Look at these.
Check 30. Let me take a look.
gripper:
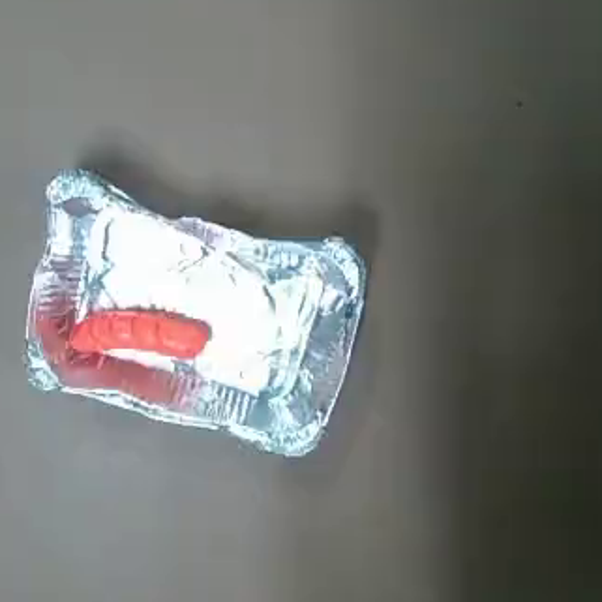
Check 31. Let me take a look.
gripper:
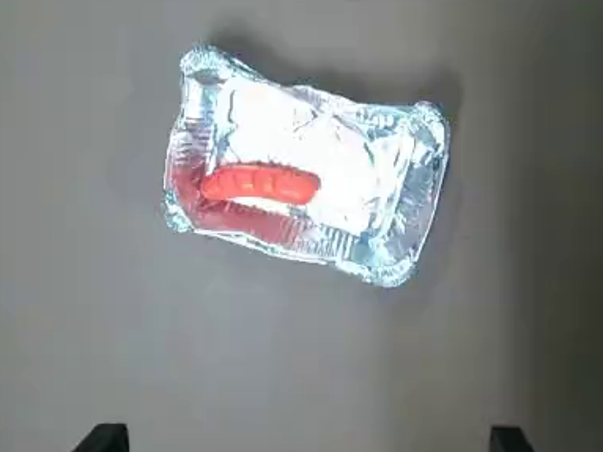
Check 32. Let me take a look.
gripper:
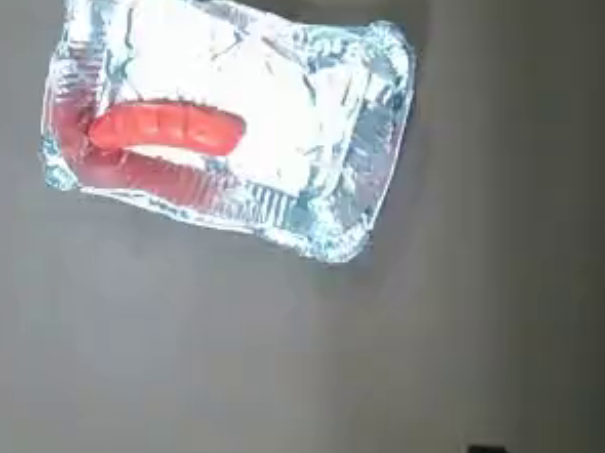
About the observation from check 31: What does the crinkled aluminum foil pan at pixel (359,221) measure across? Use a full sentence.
The width of the crinkled aluminum foil pan at pixel (359,221) is 14.3 centimeters.
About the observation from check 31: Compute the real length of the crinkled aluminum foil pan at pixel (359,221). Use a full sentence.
Measured along its longest side, the crinkled aluminum foil pan at pixel (359,221) is about 22.7 centimeters.
